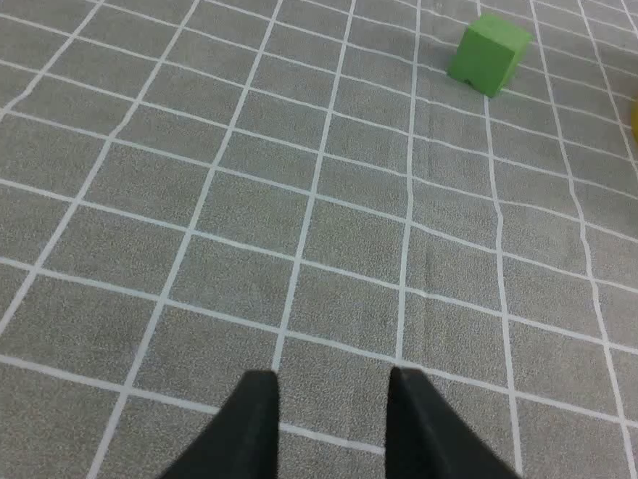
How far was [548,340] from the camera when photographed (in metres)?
0.286

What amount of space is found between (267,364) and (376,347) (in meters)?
0.046

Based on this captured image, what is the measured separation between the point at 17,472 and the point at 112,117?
6.85 inches

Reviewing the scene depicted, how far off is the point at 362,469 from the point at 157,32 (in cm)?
26.9

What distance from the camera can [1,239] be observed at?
0.809 feet

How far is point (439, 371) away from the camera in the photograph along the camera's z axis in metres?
0.259

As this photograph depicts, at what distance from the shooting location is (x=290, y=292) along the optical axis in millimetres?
266

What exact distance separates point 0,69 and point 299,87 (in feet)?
0.501

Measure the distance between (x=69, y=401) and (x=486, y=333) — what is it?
0.167 meters

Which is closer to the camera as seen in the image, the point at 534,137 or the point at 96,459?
the point at 96,459

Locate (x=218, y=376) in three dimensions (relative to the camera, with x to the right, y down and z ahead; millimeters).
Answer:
(-36, 48, 231)

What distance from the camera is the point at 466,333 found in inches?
10.86

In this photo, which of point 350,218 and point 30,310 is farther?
point 350,218

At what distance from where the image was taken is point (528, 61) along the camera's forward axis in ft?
1.547

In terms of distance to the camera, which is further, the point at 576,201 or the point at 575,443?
the point at 576,201

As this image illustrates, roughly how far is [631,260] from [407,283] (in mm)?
134

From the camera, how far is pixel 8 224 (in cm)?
25.2

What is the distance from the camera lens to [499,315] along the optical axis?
288 mm

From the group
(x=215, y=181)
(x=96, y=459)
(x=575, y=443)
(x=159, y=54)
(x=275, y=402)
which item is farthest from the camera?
(x=159, y=54)

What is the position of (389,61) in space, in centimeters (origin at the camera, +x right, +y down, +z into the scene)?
(4.5, -11.3, 41.9)

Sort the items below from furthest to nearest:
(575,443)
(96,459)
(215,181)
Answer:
(215,181), (575,443), (96,459)

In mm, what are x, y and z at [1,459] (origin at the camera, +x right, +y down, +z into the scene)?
(-94, 65, 193)

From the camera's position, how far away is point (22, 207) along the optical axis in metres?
0.260
